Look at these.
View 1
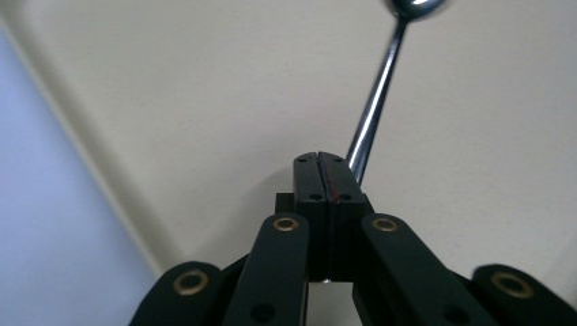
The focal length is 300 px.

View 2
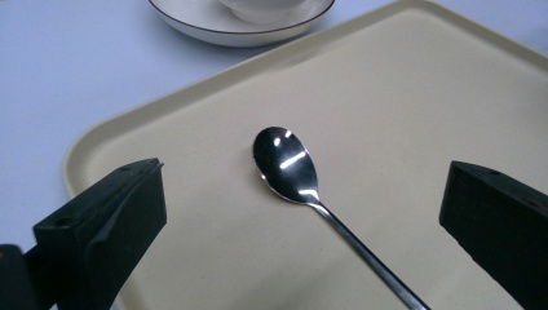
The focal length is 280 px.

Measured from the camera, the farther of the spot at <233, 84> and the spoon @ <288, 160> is the spot at <233, 84>.
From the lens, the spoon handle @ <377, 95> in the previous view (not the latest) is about 5 inches away.
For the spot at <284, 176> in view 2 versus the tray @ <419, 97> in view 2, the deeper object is the tray @ <419, 97> in view 2.
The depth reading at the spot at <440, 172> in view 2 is 7 inches.
